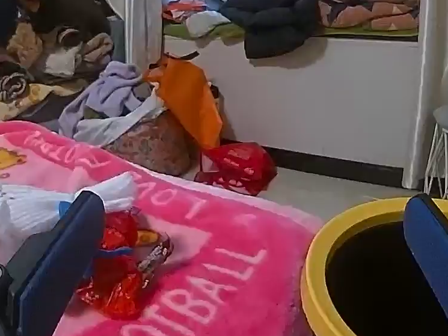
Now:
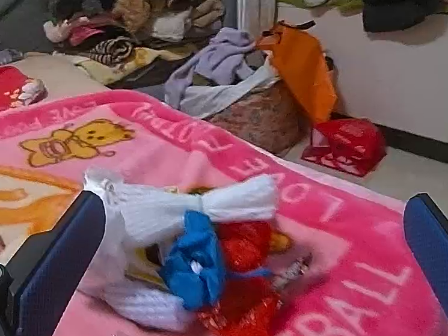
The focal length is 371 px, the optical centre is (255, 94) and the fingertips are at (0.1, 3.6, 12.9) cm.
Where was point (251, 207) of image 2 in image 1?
[114, 198]
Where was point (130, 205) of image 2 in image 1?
[16, 202]
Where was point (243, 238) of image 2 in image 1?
[111, 228]
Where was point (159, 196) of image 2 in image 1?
[39, 194]
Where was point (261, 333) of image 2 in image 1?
[128, 303]
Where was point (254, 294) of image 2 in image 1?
[120, 270]
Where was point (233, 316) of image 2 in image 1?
[104, 290]
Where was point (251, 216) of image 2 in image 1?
[115, 207]
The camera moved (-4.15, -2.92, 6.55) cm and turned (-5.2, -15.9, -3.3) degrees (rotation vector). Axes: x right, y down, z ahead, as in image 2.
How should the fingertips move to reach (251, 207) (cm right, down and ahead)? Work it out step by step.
Same point in image 1: (114, 198)
Lens distortion: too large to triangulate
Estimated depth ≈ 29.8 cm
Right of the camera ≈ -0.3 cm
Down from the camera ≈ 9.3 cm
From the fingertips = (right, down, depth) − fingertips = (-0.3, 9.3, 29.8) − (0.1, 3.6, 12.9) = (-0.4, 5.7, 16.9) cm
Would the fingertips close on that exact spot? no
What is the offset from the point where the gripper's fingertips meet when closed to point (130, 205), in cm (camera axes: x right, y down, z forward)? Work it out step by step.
Same point in image 1: (16, 202)
Lens distortion: too large to triangulate
Estimated depth ≈ 28.1 cm
Right of the camera ≈ -10.2 cm
Down from the camera ≈ 9.1 cm
From the fingertips = (right, down, depth) − fingertips = (-10.2, 9.1, 28.1) − (0.1, 3.6, 12.9) = (-10.3, 5.5, 15.2) cm
Would the fingertips close on that exact spot? no
